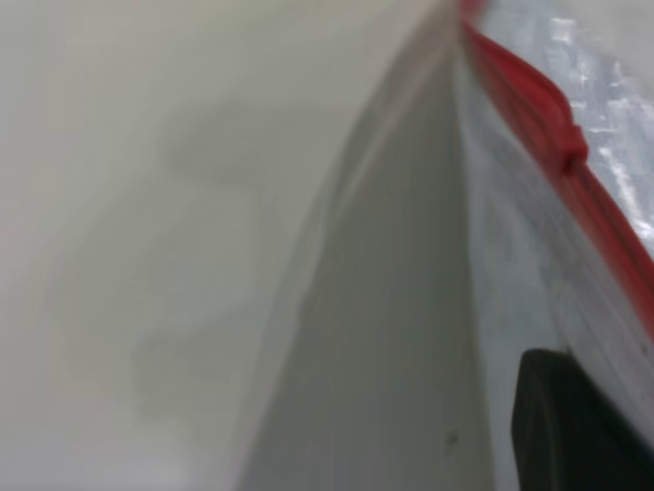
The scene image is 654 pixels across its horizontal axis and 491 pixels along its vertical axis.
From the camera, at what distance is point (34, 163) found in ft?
0.740

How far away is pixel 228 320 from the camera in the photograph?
9.04 inches

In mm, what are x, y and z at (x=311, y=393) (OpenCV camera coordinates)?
(-8, 51, 230)

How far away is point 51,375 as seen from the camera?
203 millimetres

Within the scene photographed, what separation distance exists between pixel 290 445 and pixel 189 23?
0.178 meters

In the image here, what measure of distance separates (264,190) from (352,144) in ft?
0.162

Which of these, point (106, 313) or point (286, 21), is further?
point (286, 21)

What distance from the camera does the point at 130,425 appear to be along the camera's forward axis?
206mm

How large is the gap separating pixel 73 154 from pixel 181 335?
0.078 metres

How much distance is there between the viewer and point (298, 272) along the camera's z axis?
9.70 inches

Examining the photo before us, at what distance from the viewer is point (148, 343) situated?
0.217m

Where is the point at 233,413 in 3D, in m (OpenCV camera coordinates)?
(-0.035, 0.056, 0.218)

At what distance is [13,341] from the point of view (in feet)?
0.664

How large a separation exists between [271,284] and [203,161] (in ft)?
0.185

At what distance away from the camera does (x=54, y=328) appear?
0.682 ft

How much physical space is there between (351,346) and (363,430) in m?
0.031

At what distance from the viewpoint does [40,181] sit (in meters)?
0.224

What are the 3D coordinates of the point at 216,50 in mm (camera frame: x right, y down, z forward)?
(-50, -86, 268)

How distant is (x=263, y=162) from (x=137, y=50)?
0.219 feet

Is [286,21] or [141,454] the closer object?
[141,454]
